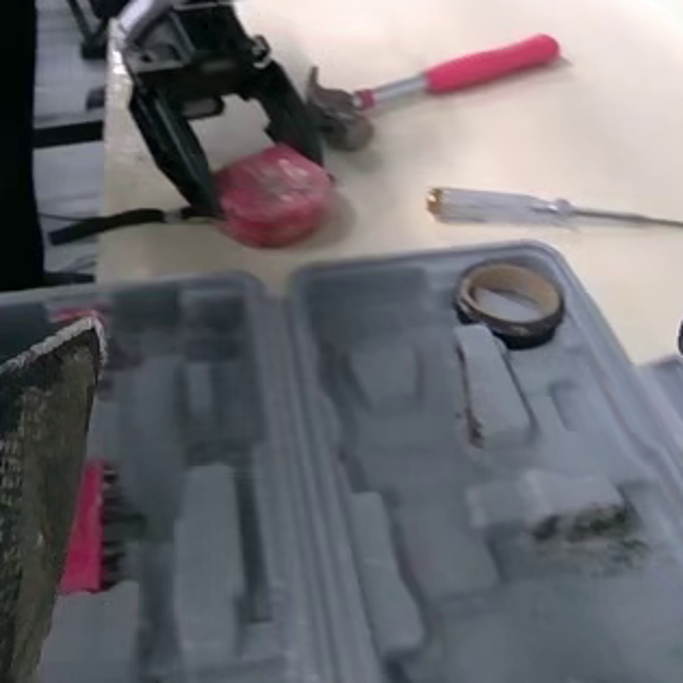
Swinging the camera left or right: which one points it more away from the black tape roll?
left
Which of the image's two halves, left or right, should you print if you want the black tape roll in the print?
right
